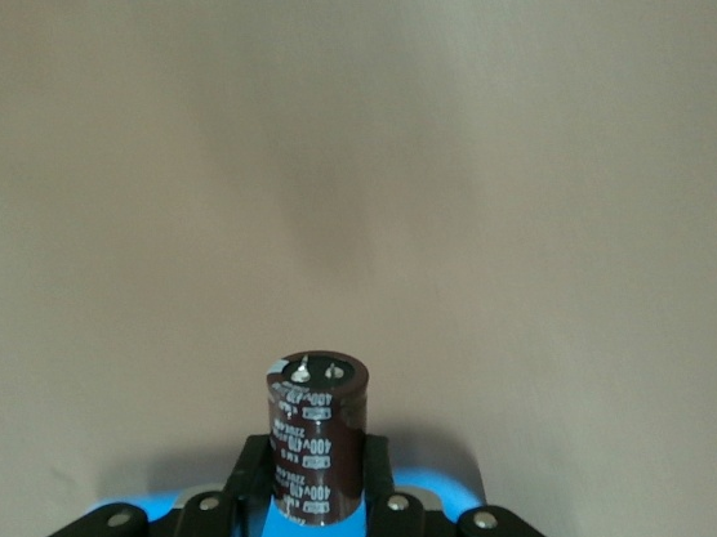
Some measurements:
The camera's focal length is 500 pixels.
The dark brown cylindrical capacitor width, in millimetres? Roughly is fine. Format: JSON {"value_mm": 27}
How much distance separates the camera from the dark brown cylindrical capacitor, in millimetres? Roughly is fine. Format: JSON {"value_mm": 138}
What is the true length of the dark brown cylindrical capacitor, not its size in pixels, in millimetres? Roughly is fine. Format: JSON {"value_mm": 52}
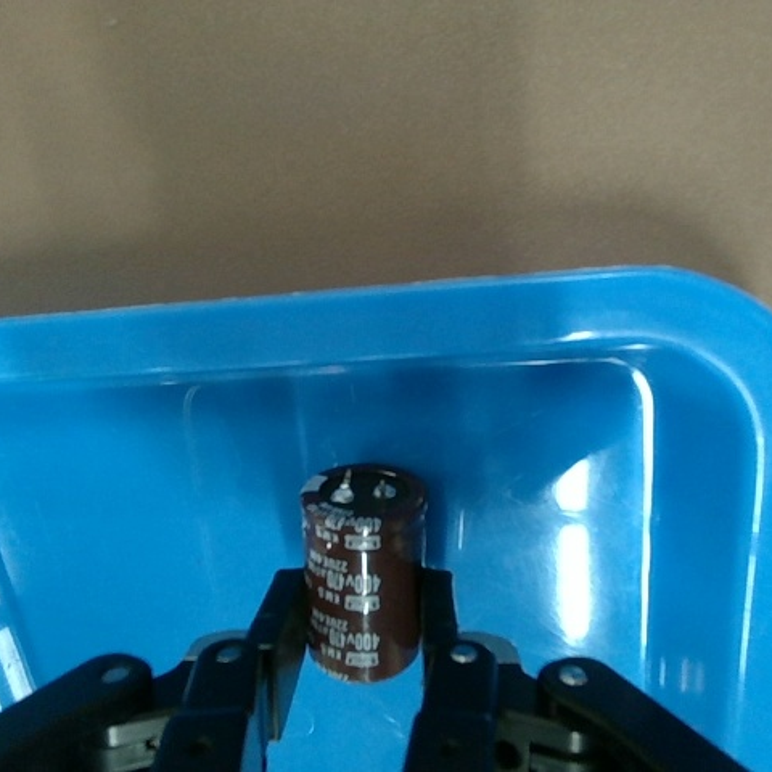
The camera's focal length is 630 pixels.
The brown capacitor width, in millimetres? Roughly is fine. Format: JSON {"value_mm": 26}
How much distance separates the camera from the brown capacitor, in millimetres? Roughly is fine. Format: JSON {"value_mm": 138}
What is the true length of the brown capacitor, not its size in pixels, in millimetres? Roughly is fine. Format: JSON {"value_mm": 51}
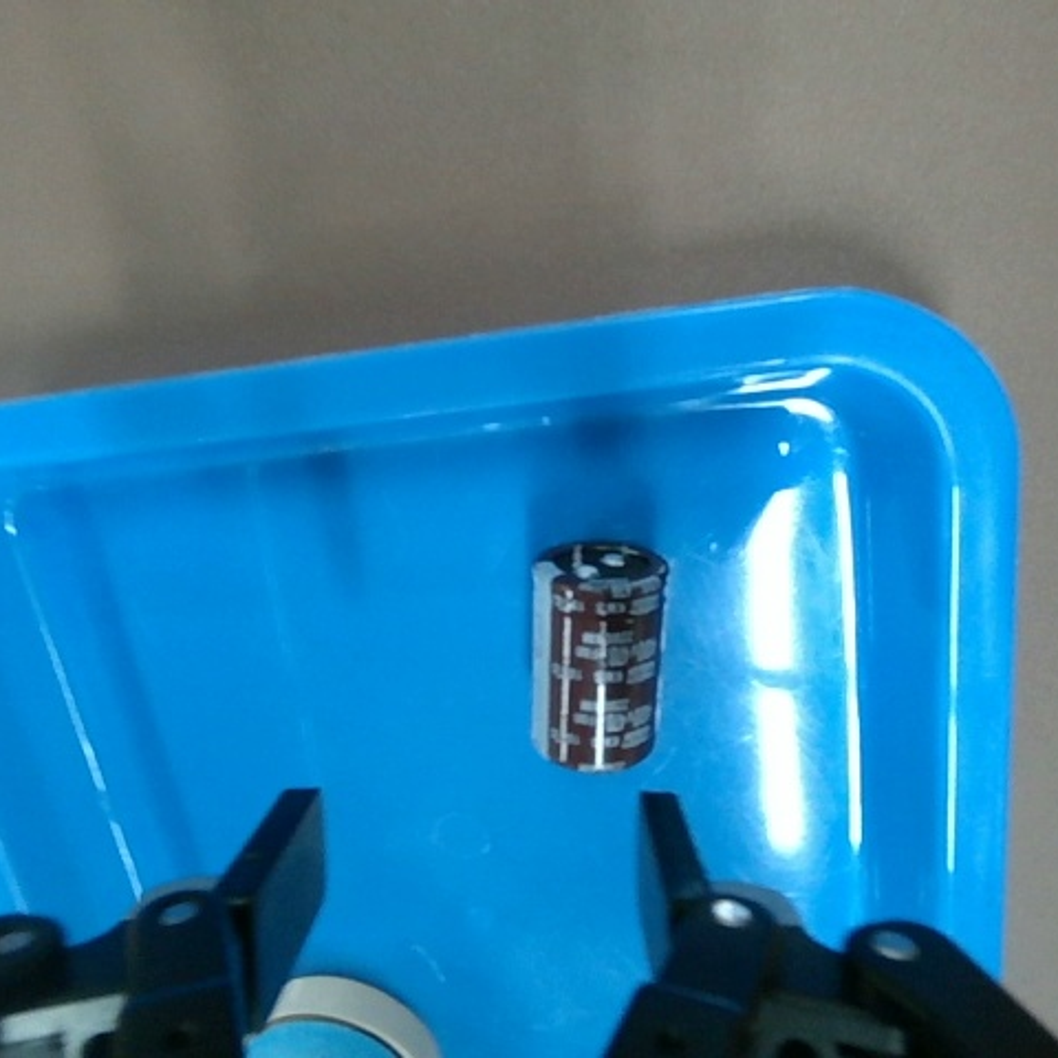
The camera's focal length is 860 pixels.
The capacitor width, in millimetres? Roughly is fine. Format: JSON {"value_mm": 28}
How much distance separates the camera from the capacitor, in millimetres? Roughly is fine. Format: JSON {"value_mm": 182}
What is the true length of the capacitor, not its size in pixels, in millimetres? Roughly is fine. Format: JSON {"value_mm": 51}
